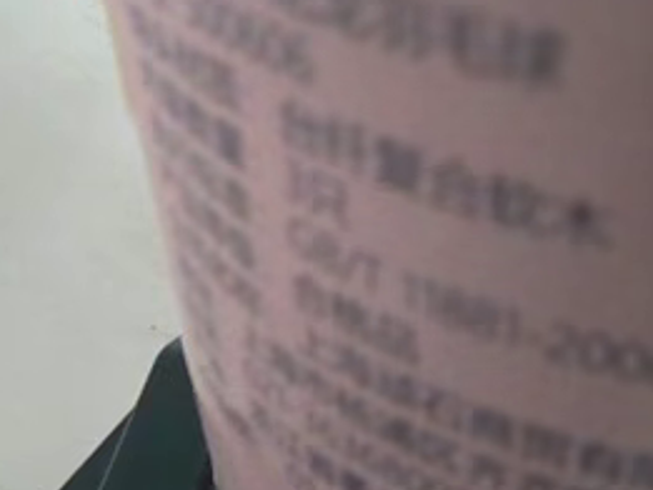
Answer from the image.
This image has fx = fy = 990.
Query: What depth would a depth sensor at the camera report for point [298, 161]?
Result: The camera sees point [298, 161] at a depth of 48 mm.
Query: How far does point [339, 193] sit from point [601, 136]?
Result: The Euclidean distance from point [601, 136] to point [339, 193] measures 13 mm.
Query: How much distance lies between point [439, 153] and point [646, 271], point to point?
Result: The real-world distance between point [439, 153] and point [646, 271] is approximately 10 mm.
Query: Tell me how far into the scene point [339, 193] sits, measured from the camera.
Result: The camera is separated from point [339, 193] by 47 mm.
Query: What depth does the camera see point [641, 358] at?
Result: Point [641, 358] sits 43 mm from the camera.
